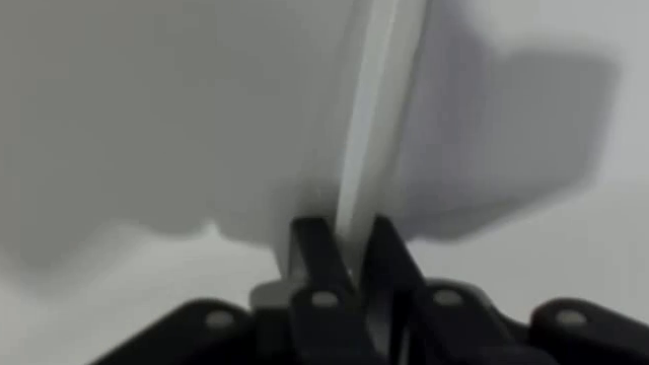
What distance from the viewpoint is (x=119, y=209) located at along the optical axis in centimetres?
16.6

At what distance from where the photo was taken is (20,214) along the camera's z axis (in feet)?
0.535

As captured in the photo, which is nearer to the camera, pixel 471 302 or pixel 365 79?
pixel 471 302

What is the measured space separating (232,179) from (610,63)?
8.3 centimetres

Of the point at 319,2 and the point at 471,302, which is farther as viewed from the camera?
the point at 319,2

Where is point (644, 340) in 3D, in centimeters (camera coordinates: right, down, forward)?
(4.8, 2.4, 12.3)

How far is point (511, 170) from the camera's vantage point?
176mm

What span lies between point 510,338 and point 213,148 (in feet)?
0.247

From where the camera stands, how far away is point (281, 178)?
16.9cm

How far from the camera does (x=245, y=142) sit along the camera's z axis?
0.164m

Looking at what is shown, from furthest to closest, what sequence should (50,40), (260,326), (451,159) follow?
(451,159)
(50,40)
(260,326)

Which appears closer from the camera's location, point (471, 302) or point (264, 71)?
point (471, 302)

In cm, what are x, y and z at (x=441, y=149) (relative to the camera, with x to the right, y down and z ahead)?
(2.5, -0.7, 17.1)

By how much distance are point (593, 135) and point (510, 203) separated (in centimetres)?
2.3

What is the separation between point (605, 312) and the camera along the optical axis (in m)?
0.130

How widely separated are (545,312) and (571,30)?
6.5 centimetres

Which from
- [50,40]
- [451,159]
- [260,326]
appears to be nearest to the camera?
[260,326]

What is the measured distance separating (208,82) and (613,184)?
0.309 ft

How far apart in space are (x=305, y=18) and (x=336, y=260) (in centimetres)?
5.0

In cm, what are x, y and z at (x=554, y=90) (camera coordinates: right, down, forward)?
(4.8, -2.0, 16.9)

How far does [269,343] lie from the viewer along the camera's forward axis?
0.124m

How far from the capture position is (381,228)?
163 millimetres

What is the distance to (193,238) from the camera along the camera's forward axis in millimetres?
172
